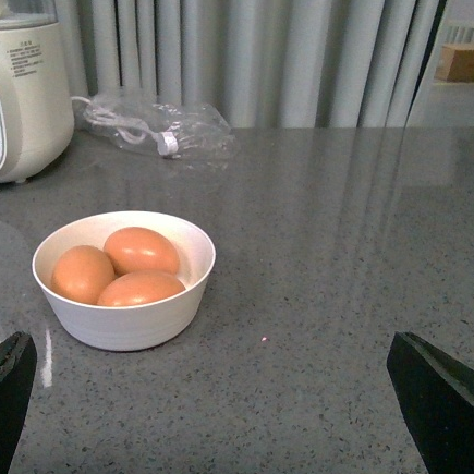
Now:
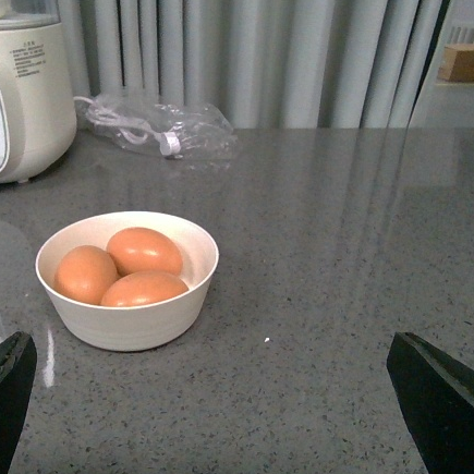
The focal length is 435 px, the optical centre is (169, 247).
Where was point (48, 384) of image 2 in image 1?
[45, 383]
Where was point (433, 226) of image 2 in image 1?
[430, 225]
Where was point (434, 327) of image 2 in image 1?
[430, 326]
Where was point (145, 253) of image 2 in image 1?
[142, 252]
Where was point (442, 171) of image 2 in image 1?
[440, 170]
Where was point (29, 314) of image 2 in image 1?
[26, 314]
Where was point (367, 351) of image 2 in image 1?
[364, 350]
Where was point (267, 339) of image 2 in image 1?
[264, 338]
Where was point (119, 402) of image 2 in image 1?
[116, 402]
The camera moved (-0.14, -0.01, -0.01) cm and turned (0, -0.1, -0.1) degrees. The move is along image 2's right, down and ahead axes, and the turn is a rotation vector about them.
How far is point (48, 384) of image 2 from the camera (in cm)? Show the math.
Match in image 1: (45, 383)
Lens distortion: small
Corrected for the turn = (45, 383) rotated by (0, 0.1, 0.1) degrees = (46, 383)
Disparity in x = 46 - 48 = -2 px, too small to triangulate
Depth ≈ 25.1 cm
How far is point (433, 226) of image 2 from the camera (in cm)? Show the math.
Match in image 1: (430, 225)
Lens distortion: small
Corrected for the turn = (430, 225) rotated by (0, 0.1, 0.1) degrees = (431, 225)
Disparity in x = 431 - 433 = -2 px, too small to triangulate
Depth ≈ 41.0 cm
